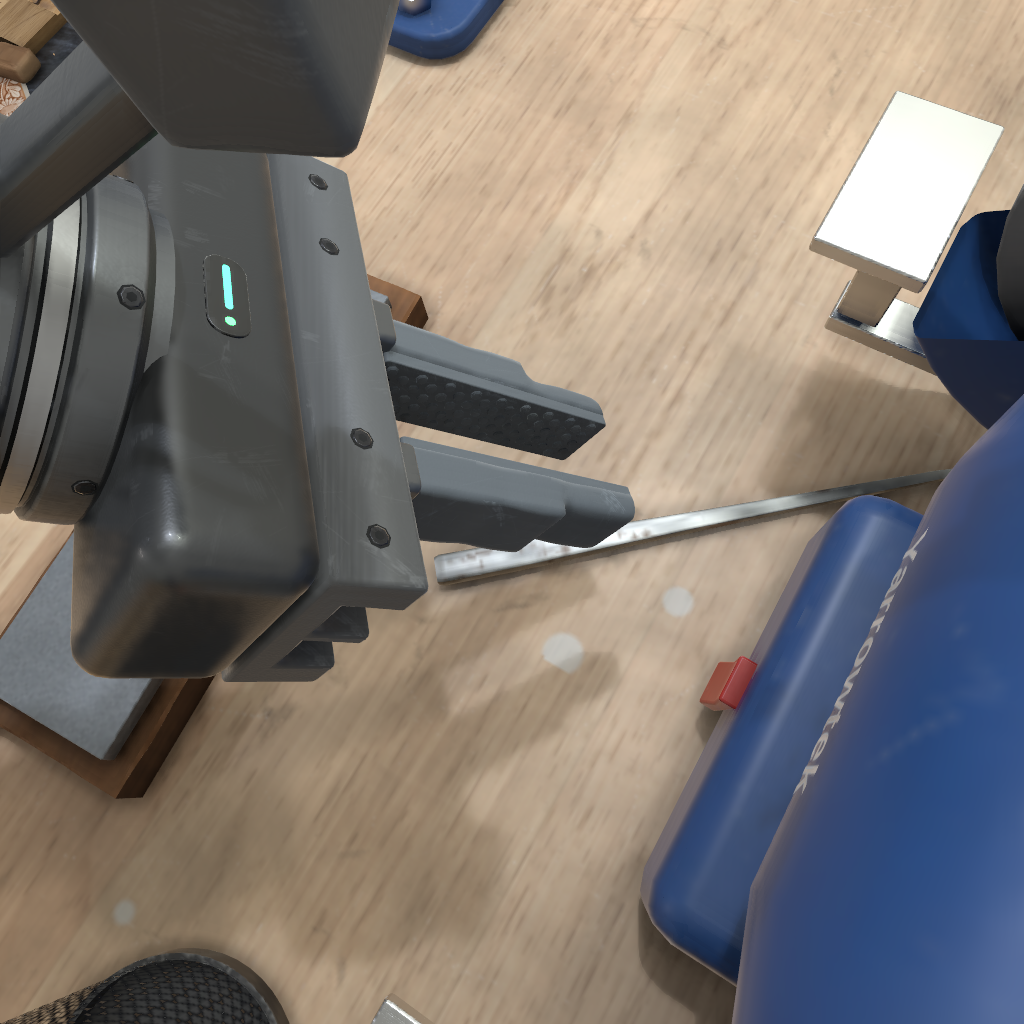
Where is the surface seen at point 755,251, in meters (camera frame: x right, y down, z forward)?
(0.105, -0.112, 0.338)

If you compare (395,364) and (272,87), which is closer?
(272,87)

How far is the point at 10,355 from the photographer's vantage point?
0.11 m

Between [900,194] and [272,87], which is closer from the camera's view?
[272,87]

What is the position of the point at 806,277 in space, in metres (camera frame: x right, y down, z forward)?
(0.125, -0.099, 0.331)

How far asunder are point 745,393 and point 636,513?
0.07 meters

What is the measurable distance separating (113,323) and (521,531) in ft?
0.34

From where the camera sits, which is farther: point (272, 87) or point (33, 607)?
point (33, 607)

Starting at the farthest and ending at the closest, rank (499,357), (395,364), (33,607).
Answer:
(33,607) > (499,357) > (395,364)

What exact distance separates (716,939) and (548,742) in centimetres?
8.8

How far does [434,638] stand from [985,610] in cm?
19.9

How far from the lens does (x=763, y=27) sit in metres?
0.38

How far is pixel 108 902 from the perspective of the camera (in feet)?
0.90

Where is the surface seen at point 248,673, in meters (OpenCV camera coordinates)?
(-0.051, 0.031, 0.152)

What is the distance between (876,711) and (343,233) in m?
0.15

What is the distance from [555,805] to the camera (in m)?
0.27

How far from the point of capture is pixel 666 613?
0.955 feet

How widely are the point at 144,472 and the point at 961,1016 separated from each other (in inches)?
5.33

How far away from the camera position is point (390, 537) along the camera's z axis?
0.451 ft

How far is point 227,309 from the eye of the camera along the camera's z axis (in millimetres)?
139

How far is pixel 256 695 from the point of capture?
0.967ft

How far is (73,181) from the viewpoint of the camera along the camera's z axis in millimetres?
94

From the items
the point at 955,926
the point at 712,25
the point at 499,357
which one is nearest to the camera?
the point at 955,926
